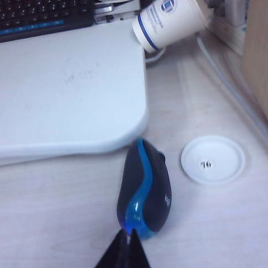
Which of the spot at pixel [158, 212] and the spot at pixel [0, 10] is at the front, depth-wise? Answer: The spot at pixel [158, 212].
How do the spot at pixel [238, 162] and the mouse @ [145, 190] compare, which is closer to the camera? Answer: The mouse @ [145, 190].
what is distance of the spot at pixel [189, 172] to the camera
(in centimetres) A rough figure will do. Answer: About 27 centimetres.
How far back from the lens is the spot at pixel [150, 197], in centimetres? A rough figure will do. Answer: About 21 centimetres.
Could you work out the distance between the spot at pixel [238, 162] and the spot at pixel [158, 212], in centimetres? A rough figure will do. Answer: About 11 centimetres.
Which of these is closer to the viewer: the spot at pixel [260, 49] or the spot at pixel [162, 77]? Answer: The spot at pixel [260, 49].
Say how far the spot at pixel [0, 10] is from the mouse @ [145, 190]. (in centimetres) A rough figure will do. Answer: About 45 centimetres.
